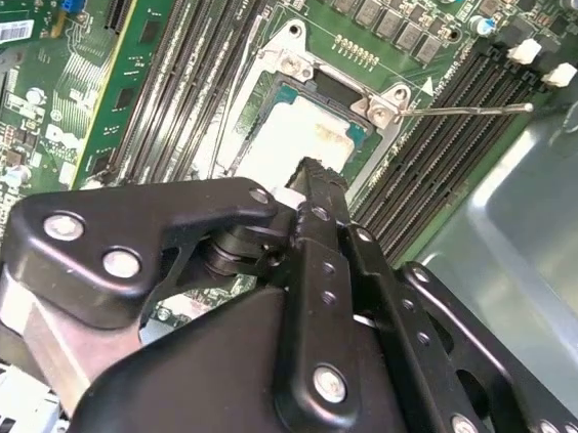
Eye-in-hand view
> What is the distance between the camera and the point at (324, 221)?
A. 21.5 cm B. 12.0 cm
B
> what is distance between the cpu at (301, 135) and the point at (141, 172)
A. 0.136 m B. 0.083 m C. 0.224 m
B
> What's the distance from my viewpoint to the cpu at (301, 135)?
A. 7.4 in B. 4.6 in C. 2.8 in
A
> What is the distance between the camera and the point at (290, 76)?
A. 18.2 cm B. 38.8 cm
A
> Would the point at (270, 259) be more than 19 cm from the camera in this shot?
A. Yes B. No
B
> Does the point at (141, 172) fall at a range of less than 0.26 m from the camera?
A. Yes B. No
A
